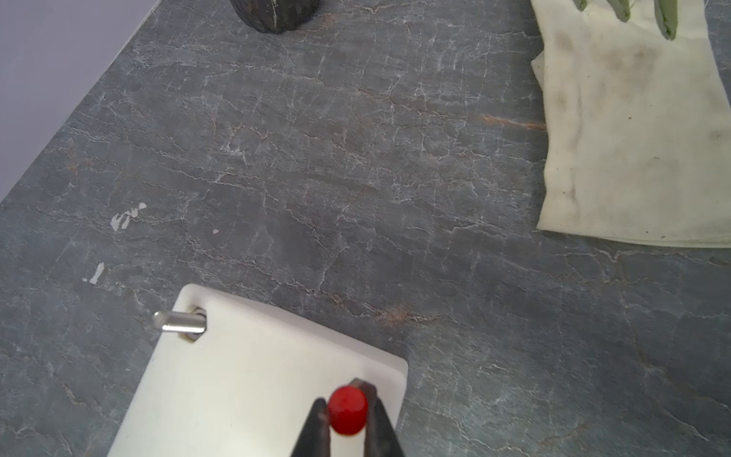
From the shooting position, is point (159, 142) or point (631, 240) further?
point (159, 142)

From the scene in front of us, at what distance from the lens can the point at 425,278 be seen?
0.781 feet

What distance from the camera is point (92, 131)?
329mm

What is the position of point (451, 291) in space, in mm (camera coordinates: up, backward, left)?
(-43, -233, -61)

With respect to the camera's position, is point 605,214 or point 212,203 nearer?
point 605,214

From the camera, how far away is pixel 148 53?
35.4 centimetres

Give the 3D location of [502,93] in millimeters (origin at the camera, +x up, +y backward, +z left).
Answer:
(105, -278, -113)

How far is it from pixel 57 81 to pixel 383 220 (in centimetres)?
40.0

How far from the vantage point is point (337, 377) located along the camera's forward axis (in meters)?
0.120

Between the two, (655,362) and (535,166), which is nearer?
(655,362)

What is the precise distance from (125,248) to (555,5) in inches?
16.12

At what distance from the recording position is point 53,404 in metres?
0.242

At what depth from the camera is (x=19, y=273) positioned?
0.935ft

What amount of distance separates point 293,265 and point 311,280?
19mm

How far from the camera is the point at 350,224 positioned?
258 mm

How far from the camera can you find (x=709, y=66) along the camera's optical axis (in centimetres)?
25.0

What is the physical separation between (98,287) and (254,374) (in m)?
0.244

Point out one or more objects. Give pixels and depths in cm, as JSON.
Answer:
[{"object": "cream glove", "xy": [624, 109], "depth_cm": 24.6}]
